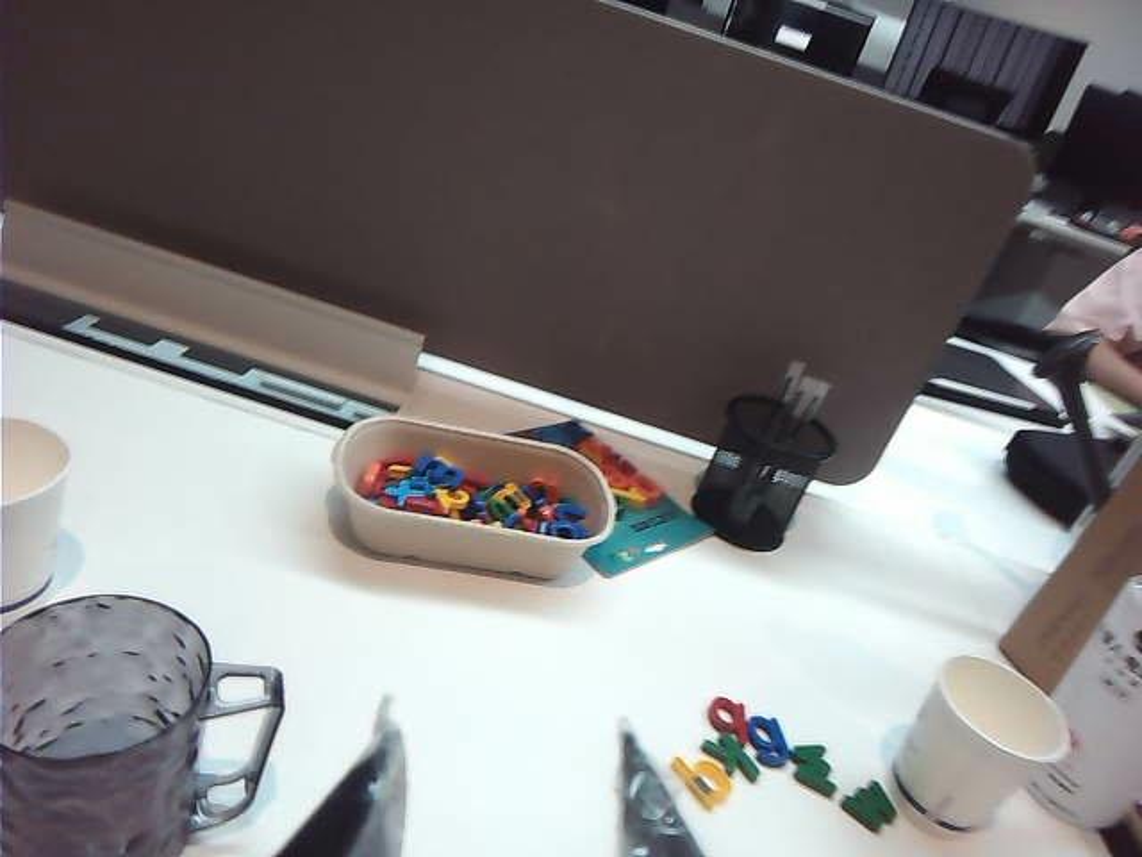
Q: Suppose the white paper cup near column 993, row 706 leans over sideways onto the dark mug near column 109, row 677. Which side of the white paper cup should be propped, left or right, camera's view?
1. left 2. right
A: 1
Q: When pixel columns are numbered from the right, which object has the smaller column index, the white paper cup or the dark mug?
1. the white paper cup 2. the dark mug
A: 1
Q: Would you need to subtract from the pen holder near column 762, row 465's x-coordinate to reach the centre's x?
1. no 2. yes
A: 2
